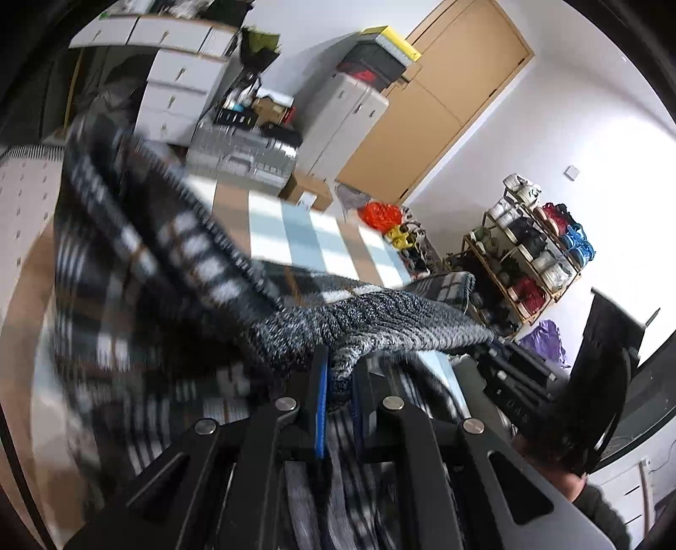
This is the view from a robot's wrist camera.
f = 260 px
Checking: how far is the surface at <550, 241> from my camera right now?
102 centimetres or so.
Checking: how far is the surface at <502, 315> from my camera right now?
125 centimetres or so.
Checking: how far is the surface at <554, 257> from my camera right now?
98 centimetres or so.
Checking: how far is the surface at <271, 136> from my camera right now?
89 centimetres or so.
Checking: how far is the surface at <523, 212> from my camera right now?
113 centimetres or so.
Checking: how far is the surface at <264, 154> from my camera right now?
90 centimetres or so.
